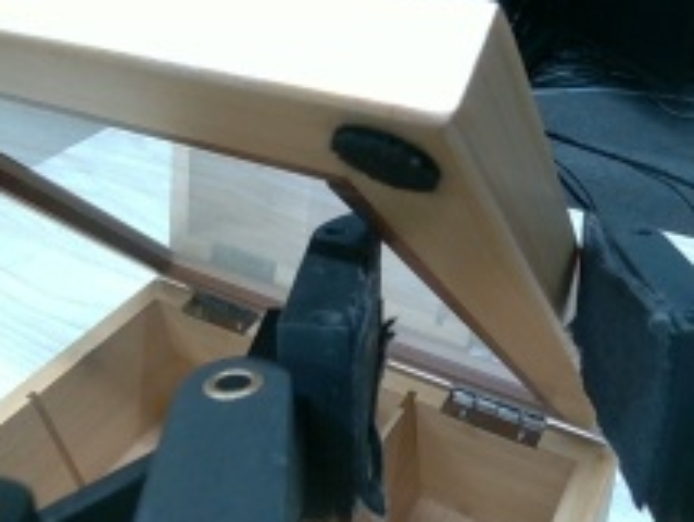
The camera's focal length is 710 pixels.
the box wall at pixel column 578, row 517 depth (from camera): 22.0 cm
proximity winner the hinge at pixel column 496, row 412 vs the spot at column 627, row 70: The hinge at pixel column 496, row 412
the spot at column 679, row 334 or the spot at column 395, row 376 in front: The spot at column 679, row 334
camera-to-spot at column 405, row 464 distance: 29.4 cm
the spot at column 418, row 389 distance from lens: 28.0 cm
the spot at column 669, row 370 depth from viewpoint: 7.0 cm
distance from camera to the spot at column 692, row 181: 163.0 cm
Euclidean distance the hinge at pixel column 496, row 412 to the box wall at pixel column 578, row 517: 5.4 cm
